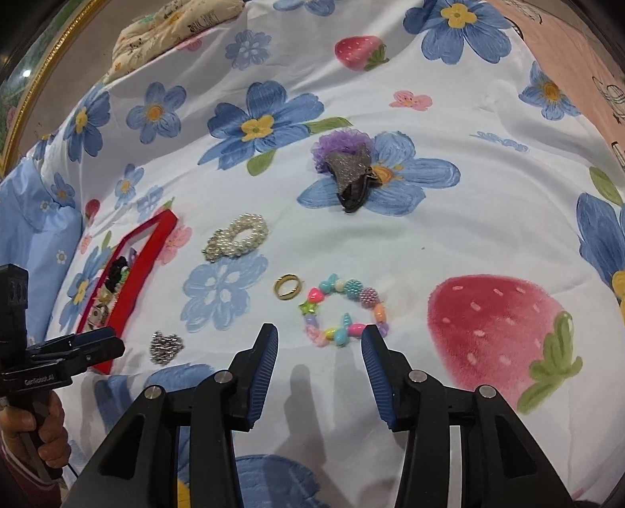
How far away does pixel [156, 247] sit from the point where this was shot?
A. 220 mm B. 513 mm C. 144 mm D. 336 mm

D

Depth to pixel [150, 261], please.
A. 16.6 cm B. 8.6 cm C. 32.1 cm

C

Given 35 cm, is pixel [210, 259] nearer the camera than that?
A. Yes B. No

A

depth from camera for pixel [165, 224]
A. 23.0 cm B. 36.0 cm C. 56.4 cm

B

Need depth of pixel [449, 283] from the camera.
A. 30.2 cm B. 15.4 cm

B

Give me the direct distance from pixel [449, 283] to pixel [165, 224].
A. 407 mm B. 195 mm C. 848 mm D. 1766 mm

A

